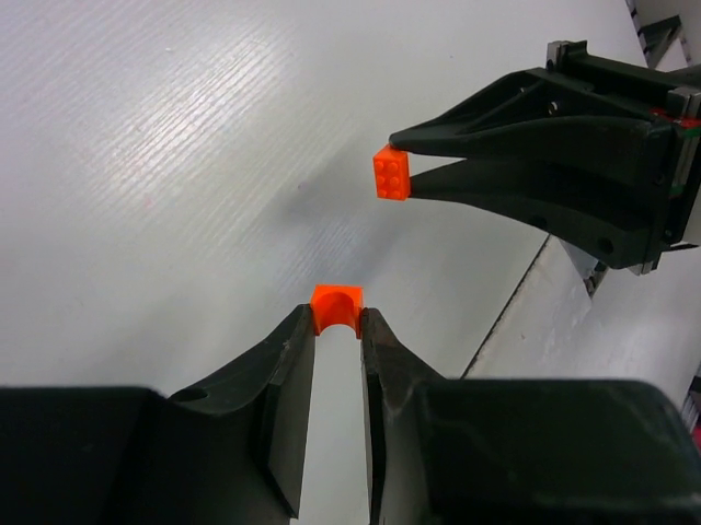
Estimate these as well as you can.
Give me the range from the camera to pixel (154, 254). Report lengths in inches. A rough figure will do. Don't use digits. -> Eleven inches.
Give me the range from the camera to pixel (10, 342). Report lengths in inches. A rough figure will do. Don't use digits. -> Nine inches.
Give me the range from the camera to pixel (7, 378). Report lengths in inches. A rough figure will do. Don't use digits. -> Nine inches.
